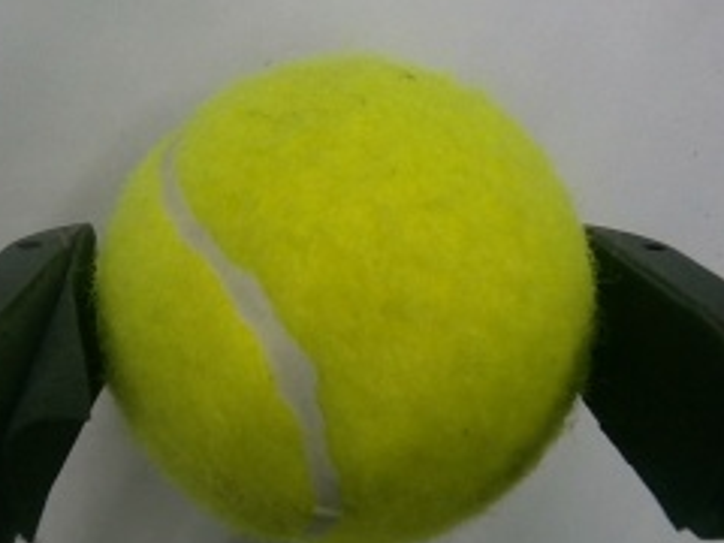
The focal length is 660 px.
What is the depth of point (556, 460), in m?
0.142
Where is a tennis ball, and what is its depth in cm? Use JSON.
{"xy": [345, 276], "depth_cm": 6.8}
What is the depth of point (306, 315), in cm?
6.9
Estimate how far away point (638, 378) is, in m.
0.089
